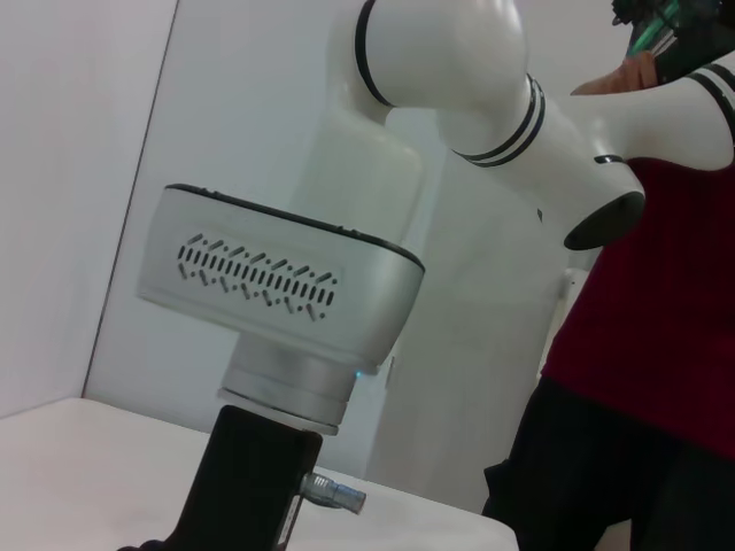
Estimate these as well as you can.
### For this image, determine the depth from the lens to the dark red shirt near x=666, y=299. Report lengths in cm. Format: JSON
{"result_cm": 91.5}

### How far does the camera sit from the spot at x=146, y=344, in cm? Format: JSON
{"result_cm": 95.7}

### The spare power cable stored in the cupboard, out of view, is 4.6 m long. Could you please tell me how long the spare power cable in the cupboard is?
The spare power cable is 4.6 m long.

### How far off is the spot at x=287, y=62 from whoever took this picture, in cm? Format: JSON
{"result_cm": 92.8}

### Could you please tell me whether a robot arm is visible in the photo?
Yes, a robot arm is visible.

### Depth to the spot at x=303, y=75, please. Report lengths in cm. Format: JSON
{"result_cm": 92.8}

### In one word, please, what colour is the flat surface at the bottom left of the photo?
White

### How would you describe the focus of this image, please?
Slightly soft and grainy.

